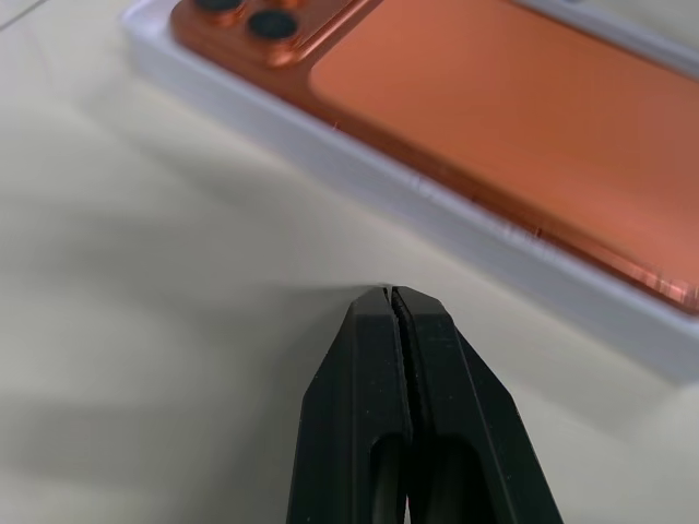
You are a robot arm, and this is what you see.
Operator: In the actual world, pixel (x=342, y=336) is how far from the white box at (x=360, y=186)? Answer in a sentence.
Robot: Pixel (x=342, y=336) and the white box at (x=360, y=186) are 45 mm apart.
Operator: how far is pixel (x=579, y=216) from pixel (x=671, y=260) in real life
Answer in a sentence.
Robot: A string stretched from pixel (x=671, y=260) to pixel (x=579, y=216) would measure 20 mm.
Operator: Looking at this photo, what's the depth of pixel (x=307, y=401)? Answer in a sentence.
Robot: From the viewpoint of this photo, pixel (x=307, y=401) is 65 mm away.
Operator: depth of pixel (x=342, y=336)
Answer in a sentence.
Robot: In this image, the depth of pixel (x=342, y=336) is roughly 75 mm.
Operator: Checking: how far is the white box at (x=360, y=186) from my camera right now? Answer in a sentence.
Robot: Looking through the camera, the white box at (x=360, y=186) is about 106 mm away.
Operator: Give me the range from the camera to pixel (x=579, y=216). Answer in a sentence.
Robot: From the lens, pixel (x=579, y=216) is about 92 mm away.
Operator: Distance of pixel (x=619, y=411) relative to pixel (x=340, y=298)? Tell me briefly.
Robot: Straight-line distance, pixel (x=340, y=298) to pixel (x=619, y=411): 68 mm.
